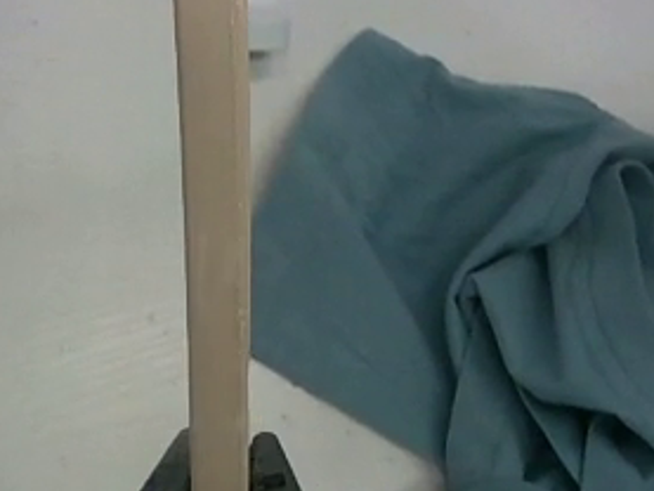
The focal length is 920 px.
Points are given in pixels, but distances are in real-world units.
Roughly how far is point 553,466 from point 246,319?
1.006 ft

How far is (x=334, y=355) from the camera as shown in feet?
1.295

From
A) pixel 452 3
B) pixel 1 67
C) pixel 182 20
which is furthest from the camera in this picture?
pixel 452 3

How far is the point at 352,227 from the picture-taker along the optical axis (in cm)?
40.5

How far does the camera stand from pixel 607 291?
0.367 meters

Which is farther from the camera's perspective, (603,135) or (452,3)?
(452,3)

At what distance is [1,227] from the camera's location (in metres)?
0.361

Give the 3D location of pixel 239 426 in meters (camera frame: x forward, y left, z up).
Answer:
(0.106, 0.010, -0.021)

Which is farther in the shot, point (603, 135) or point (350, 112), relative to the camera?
point (350, 112)

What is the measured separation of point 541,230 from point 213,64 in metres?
0.305

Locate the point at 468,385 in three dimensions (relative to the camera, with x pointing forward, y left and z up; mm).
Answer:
(389, -59, -60)

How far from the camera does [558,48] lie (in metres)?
0.515

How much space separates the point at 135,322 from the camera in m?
0.370

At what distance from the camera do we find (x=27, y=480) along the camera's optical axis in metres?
0.332

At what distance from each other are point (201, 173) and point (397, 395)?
310mm

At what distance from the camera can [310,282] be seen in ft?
1.303

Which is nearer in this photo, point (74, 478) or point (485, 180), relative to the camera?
point (74, 478)

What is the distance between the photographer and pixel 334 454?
38.5 centimetres

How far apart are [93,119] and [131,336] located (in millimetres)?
96

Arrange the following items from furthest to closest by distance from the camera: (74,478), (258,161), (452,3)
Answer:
(452,3) > (258,161) > (74,478)

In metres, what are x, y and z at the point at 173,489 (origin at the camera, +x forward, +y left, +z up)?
(0.119, 0.020, -0.032)

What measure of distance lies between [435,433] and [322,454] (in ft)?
0.172

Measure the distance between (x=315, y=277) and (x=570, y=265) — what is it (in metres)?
0.105
